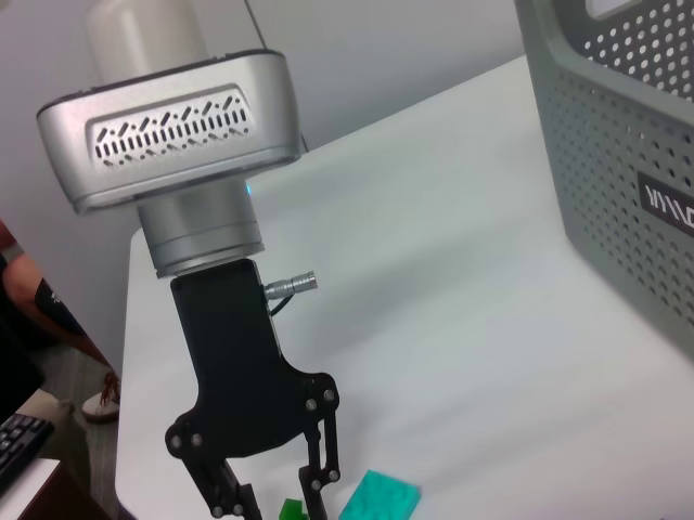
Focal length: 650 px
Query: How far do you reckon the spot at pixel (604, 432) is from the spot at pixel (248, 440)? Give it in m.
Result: 0.179 meters.
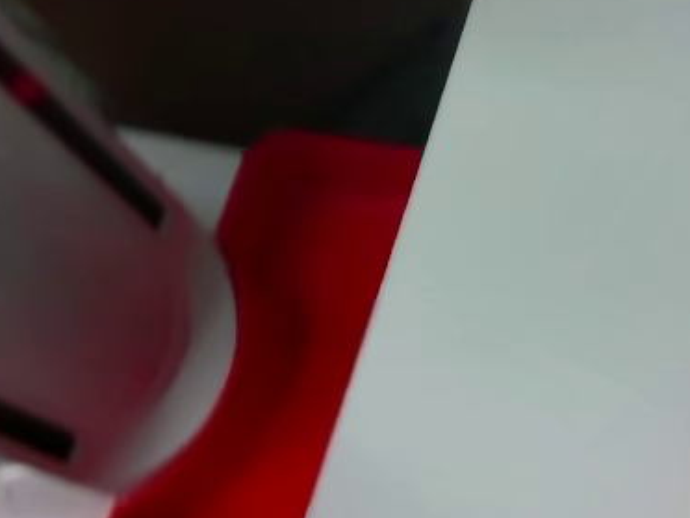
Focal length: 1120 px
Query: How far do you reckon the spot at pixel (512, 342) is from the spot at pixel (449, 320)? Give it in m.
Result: 0.017 meters.
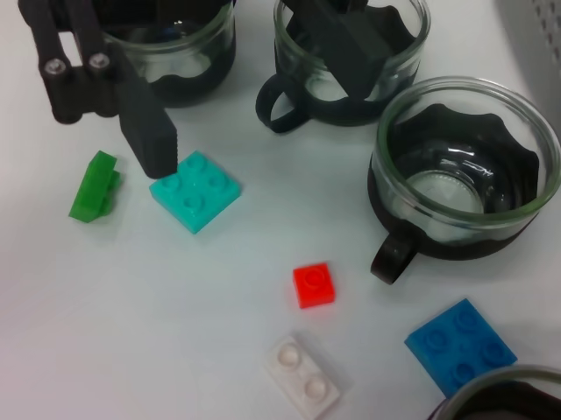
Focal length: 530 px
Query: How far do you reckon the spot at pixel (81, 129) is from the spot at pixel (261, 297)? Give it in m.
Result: 0.137 meters.
